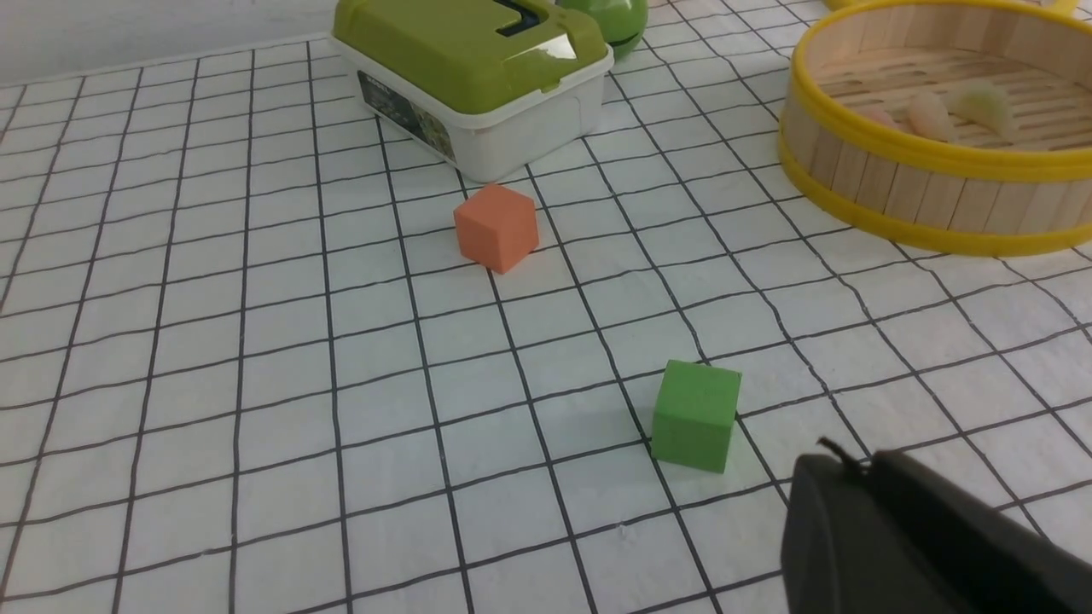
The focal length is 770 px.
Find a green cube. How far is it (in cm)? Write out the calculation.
Position in the image: (699, 389)
Edges: (684, 464), (703, 365)
Apparent size = sqrt((703 - 684)^2 + (464 - 365)^2) = 101 px
True size ≈ 4.7 cm
Distance from the camera = focal length * true size / apparent size = 770 * 4.7 / 101 = 35.8 cm
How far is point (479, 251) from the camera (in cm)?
46.7
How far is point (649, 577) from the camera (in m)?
0.320
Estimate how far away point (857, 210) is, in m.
0.473
